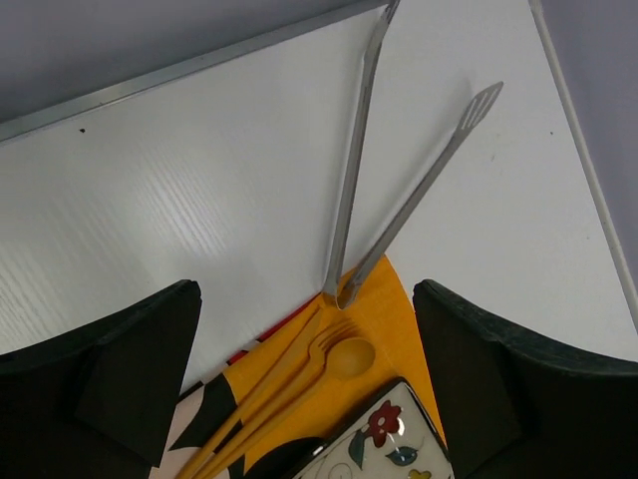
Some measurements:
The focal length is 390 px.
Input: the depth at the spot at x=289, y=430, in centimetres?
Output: 31.7 centimetres
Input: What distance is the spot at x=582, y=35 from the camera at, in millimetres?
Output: 448 millimetres
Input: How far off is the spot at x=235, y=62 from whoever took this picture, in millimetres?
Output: 305 millimetres
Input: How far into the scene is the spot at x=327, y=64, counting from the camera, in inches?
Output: 13.2 inches
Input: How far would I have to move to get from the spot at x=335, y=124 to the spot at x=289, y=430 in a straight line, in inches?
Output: 10.2 inches
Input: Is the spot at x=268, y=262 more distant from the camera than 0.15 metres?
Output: yes
